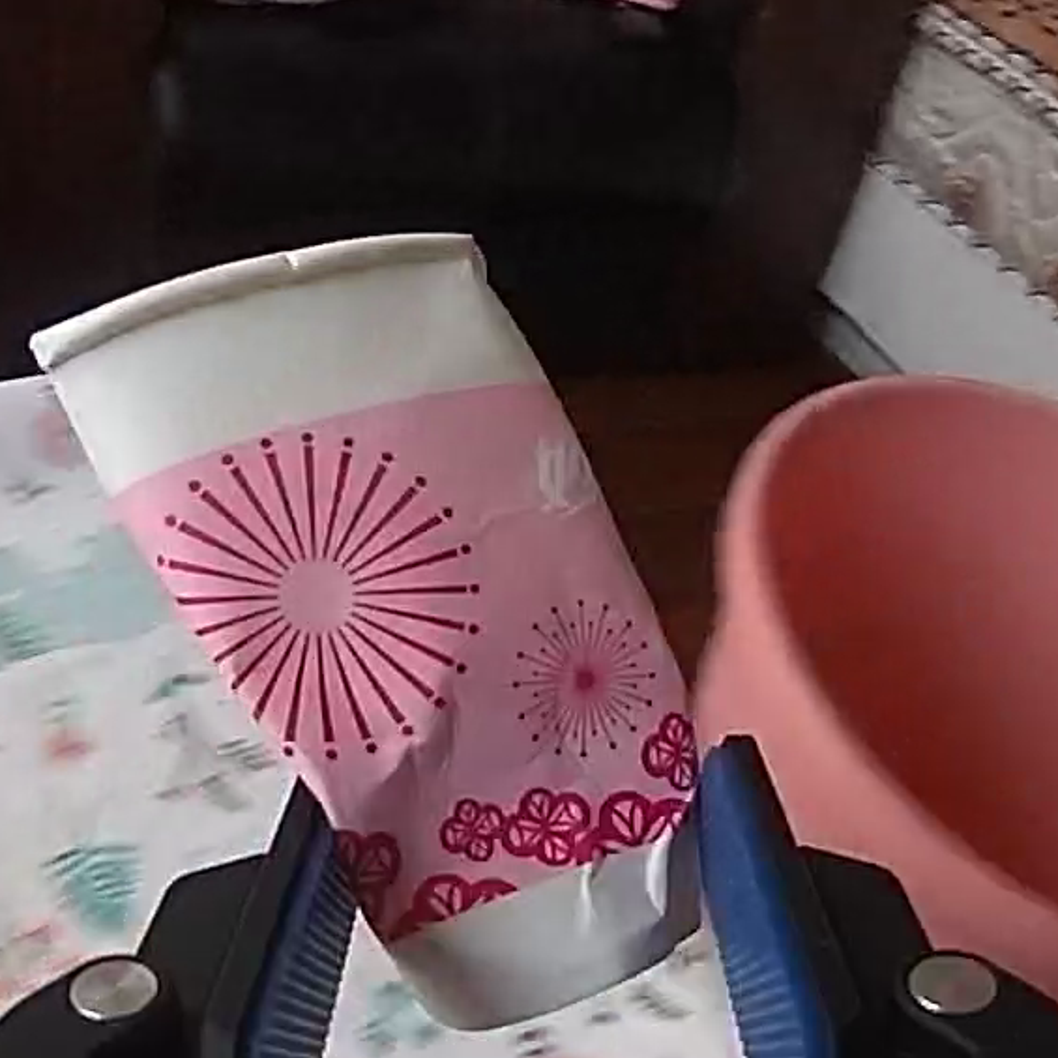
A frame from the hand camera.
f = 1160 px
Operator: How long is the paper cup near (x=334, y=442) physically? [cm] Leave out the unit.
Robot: 8.5
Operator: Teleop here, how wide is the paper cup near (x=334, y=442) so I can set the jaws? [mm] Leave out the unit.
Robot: 43
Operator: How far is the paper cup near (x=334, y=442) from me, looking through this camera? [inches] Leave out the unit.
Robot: 4.5
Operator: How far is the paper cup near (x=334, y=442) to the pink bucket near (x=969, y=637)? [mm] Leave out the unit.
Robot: 356
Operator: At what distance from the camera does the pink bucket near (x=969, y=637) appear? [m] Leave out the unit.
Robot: 0.413
